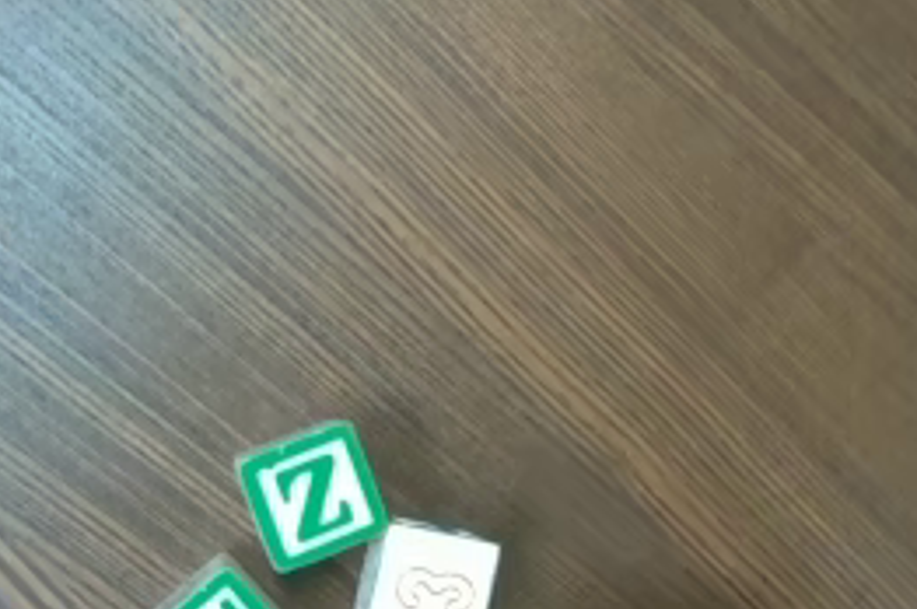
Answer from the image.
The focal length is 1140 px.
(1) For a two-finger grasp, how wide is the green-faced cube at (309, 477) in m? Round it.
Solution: 0.03 m
